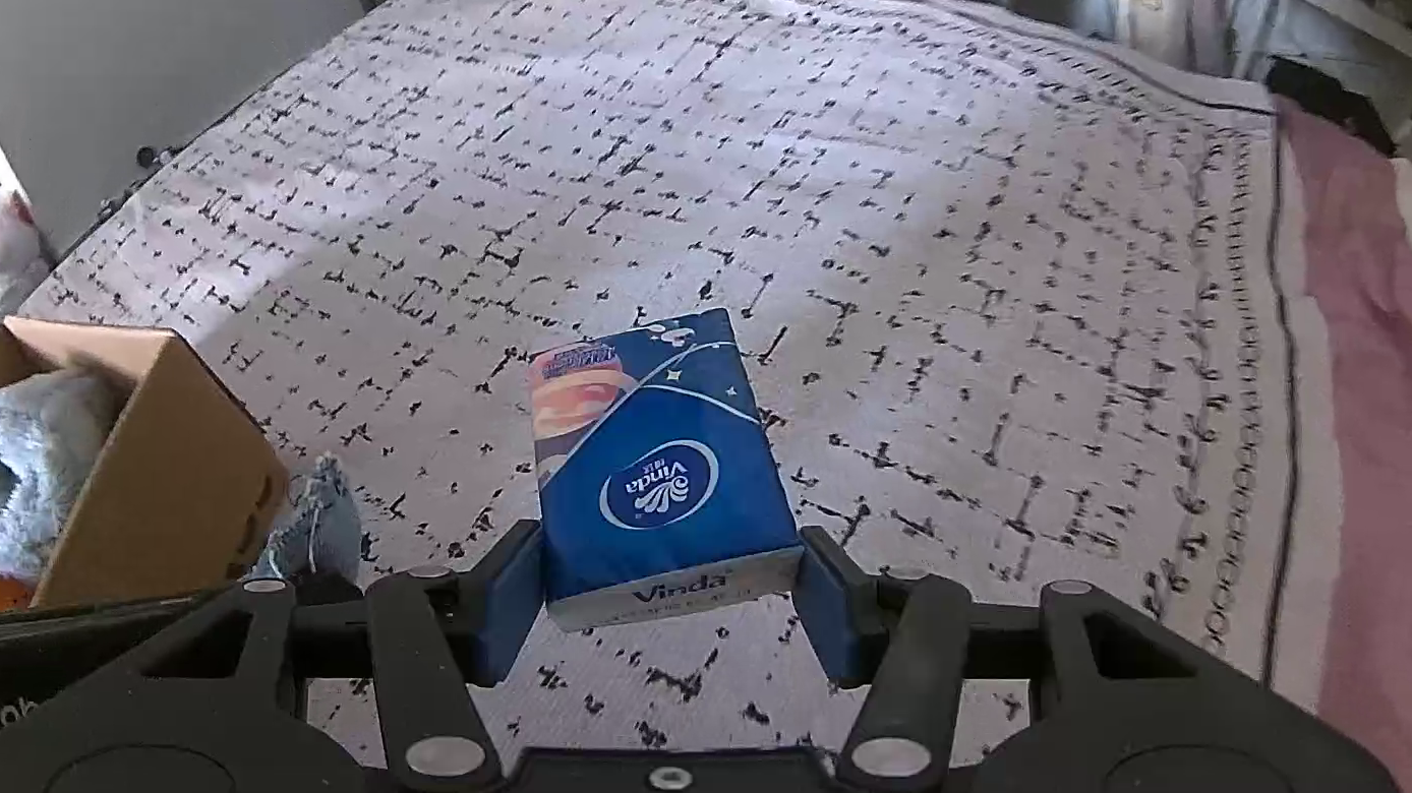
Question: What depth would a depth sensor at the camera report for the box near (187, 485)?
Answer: The depth of the box near (187, 485) is 23.3cm.

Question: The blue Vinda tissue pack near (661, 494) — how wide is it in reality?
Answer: A grasp on the blue Vinda tissue pack near (661, 494) requires a jaw opening of about 4.4cm.

